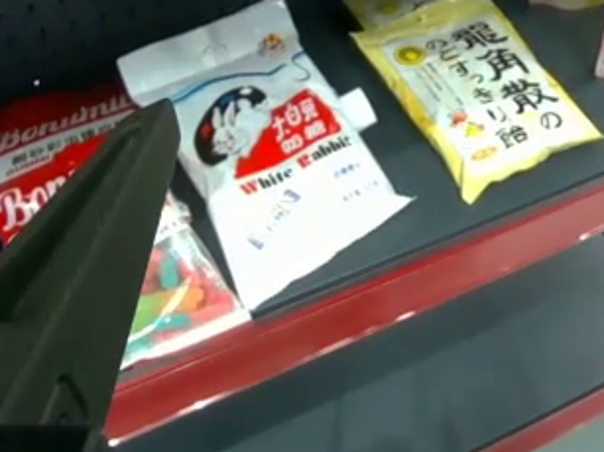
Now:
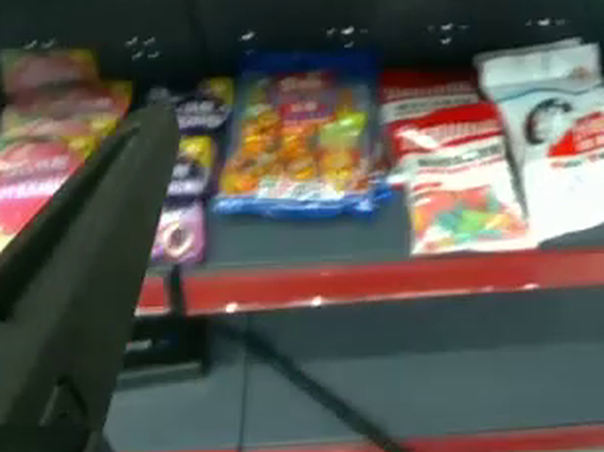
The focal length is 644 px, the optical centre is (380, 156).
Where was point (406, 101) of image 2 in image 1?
[26, 148]
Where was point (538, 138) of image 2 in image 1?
[218, 153]
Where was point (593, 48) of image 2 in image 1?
[280, 3]
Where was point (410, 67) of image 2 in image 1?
[44, 94]
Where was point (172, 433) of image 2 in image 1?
out of view
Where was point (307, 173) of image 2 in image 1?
out of view
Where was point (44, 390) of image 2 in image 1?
on the gripper
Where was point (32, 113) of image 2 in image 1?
out of view
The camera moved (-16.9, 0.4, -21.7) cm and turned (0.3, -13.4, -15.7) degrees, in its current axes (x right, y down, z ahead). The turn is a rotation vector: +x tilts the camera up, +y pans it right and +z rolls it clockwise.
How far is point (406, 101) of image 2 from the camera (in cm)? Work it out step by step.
In image 1: (26, 148)
Lens distortion: small
Without the rotation = (26, 148) rotated by (-0.3, 13.4, 15.7) degrees = (214, 84)
Disparity in x = 214 − 406 = -192 px
Pixels from centre = 214 − 380 = -166 px
Depth = (focal length × move right − pixels from centre × move ahead) ÷ disparity = (644 × (-16.9) − (-166) × (-21.7)) ÷ (-192) = (-10883.6 − 3602.2) ÷ (-192) = -14485.8 ÷ (-192) = 75.4 cm
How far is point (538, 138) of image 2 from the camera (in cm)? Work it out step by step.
In image 1: (218, 153)
Lens distortion: small
Without the rotation = (218, 153) rotated by (-0.3, 13.4, 15.7) degrees = (376, 134)
Disparity in x = 376 − 538 = -162 px
Pixels from centre = 376 − 380 = -4 px
Depth = (focal length × move right − pixels from centre × move ahead) ÷ disparity = (644 × (-16.9) − (-4) × (-21.7)) ÷ (-162) = (-10883.6 − 86.8) ÷ (-162) = -10970.4 ÷ (-162) = 67.7 cm
